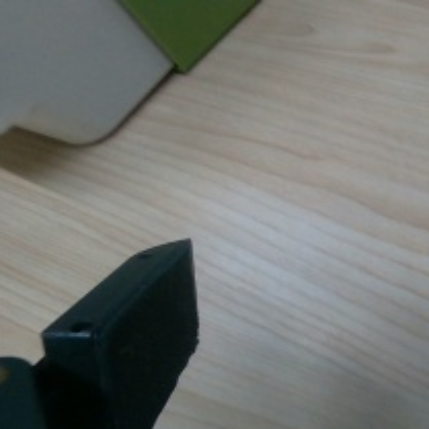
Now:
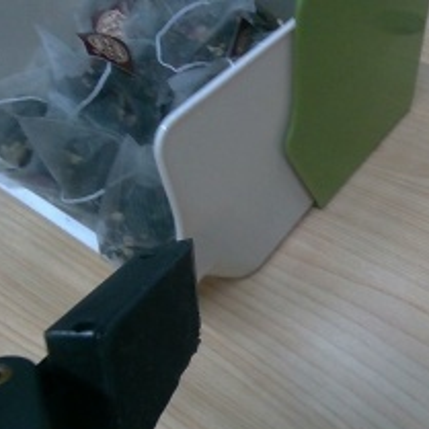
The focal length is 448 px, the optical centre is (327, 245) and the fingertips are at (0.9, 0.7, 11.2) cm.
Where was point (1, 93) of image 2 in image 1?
out of view
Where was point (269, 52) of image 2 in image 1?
out of view
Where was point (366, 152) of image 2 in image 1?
[234, 19]
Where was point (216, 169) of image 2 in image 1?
out of view
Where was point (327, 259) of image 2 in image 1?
[189, 118]
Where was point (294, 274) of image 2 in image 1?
[153, 135]
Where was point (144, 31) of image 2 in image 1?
out of view
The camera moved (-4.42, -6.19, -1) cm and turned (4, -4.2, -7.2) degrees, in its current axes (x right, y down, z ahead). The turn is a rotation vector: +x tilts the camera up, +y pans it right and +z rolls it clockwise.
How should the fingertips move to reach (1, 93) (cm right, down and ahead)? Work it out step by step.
Same point in image 1: out of view, so can't triangulate
Estimated depth ≈ 19.7 cm
Right of the camera ≈ -14.5 cm
Down from the camera ≈ -6.8 cm
From the fingertips = (right, down, depth) - fingertips = (-14.5, -6.8, 19.7) - (0.9, 0.7, 11.2) = (-15.4, -7.5, 8.5) cm
Is that point where the fingertips would close? no
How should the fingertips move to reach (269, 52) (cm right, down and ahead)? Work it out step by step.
Same point in image 1: out of view, so can't triangulate
Estimated depth ≈ 15.7 cm
Right of the camera = (x - centre x) × depth / focal length = (269 - 327) × 15.7 / 448 = -2.0 cm
Down from the camera = (y - centre y) × depth / focal length = (52 - 245) × 15.7 / 448 = -6.8 cm
From the fingertips = (right, down, depth) - fingertips = (-2.0, -6.8, 15.7) - (0.9, 0.7, 11.2) = (-2.9, -7.5, 4.5) cm
Is that point where the fingertips would close? no
